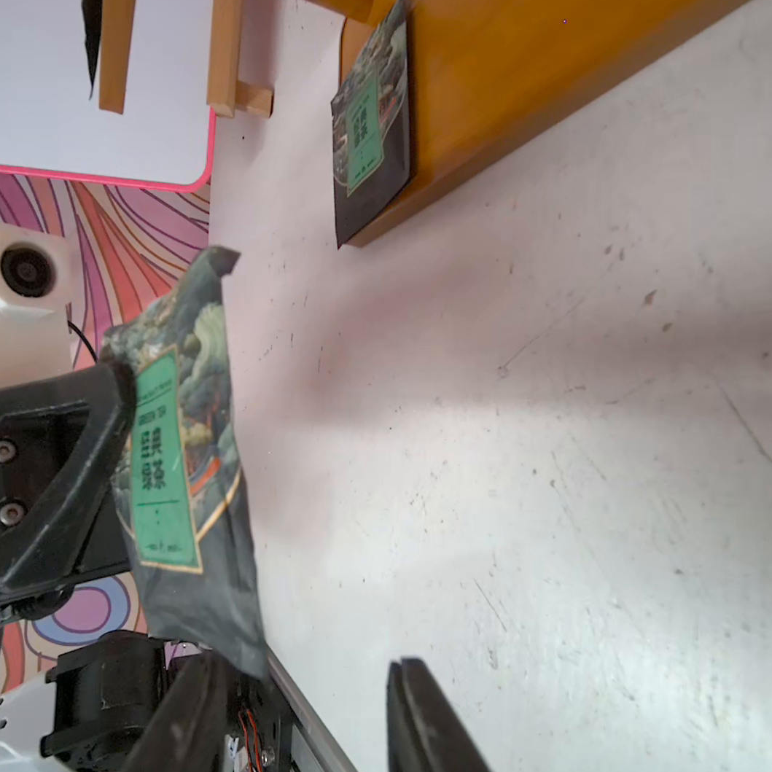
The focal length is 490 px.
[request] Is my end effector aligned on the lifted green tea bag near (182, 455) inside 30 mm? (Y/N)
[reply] N
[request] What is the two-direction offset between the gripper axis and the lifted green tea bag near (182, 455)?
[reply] The alignment correction needed for the lifted green tea bag near (182, 455) in the tool frame is 3.3 cm to the left and 2.5 cm up.
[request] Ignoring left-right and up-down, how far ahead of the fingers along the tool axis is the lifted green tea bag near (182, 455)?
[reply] Counting only the direction the gripper points, the lifted green tea bag near (182, 455) is ahead of the jaw tips by 3.9 cm.
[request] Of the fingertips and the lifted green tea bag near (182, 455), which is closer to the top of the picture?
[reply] The lifted green tea bag near (182, 455) is closer to the top edge than the fingertips.
